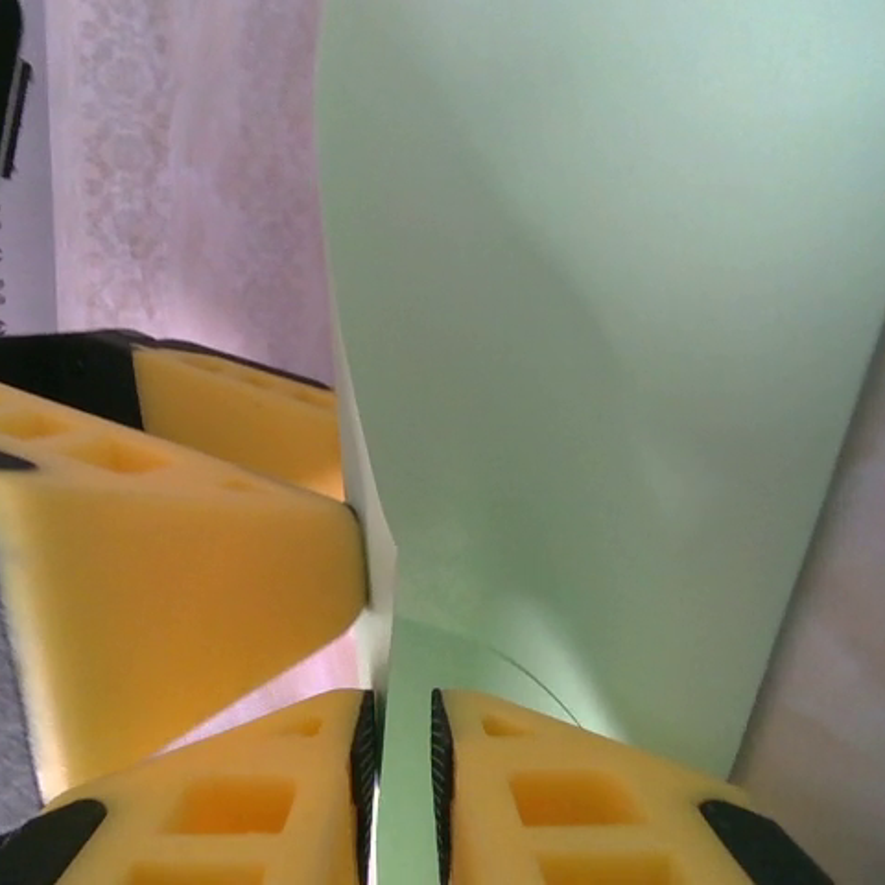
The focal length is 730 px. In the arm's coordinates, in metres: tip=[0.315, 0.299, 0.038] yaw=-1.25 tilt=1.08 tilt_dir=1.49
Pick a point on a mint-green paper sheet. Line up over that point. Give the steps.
Mint-green paper sheet: at (618, 220)
Where the gripper would land: (405, 724)
Offset right in the image ≈ 0.011 m
Offset up in the image ≈ 0.064 m
Image right, in the arm's axes = (cos(yaw), sin(yaw)) = (cos(-1.25), sin(-1.25)) = (0.315, -0.949)
Image up, in the arm's axes = (-sin(yaw), cos(yaw)) = (0.949, 0.315)
Move = offset right · image right + offset up · image up = 0.011 · (0.315, -0.949) + 0.064 · (0.949, 0.315) = (0.064, 0.010) m
Target = tip + move = (0.315, 0.299) + (0.064, 0.010) = (0.379, 0.309) m
Length of the move = √(0.064² + 0.010²) = 0.065 m
Lined up already (within 0.02 m)? 0.065 ≥ 0.02, so no
